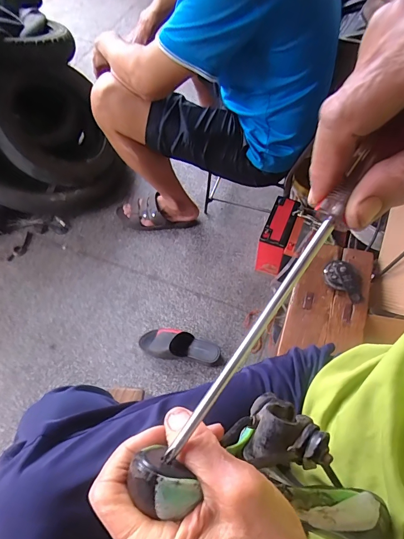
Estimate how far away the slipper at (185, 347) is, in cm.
100.4
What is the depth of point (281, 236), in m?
1.095
